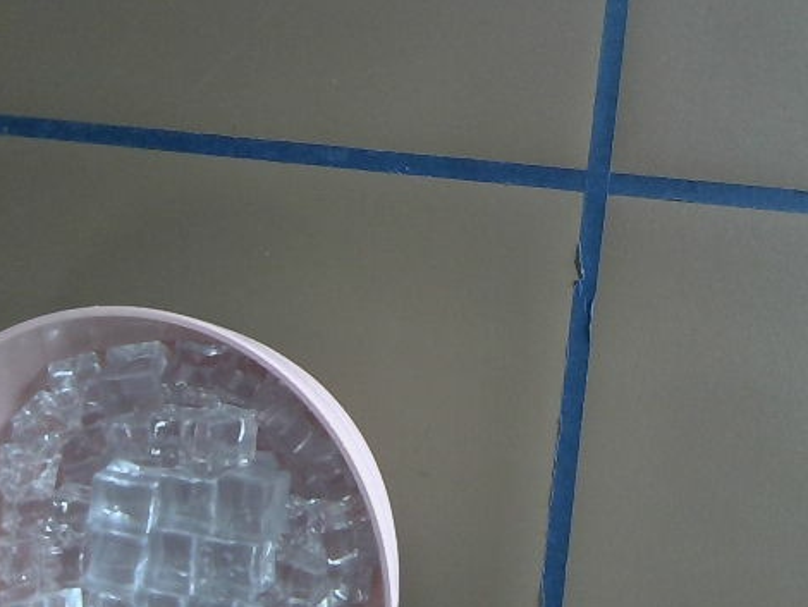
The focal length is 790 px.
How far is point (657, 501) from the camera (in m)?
0.35
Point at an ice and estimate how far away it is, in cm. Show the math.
Pixel: (26, 470)
Edge pixels: (23, 445), (28, 499)
Apparent size = sqrt((28 - 23)^2 + (499 - 445)^2) = 54 px
True size: about 2.3 cm
Distance from the camera = focal length * true size / apparent size = 790 * 2.3 / 54 = 33.6 cm
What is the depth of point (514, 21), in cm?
36.7
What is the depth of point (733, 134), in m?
0.35
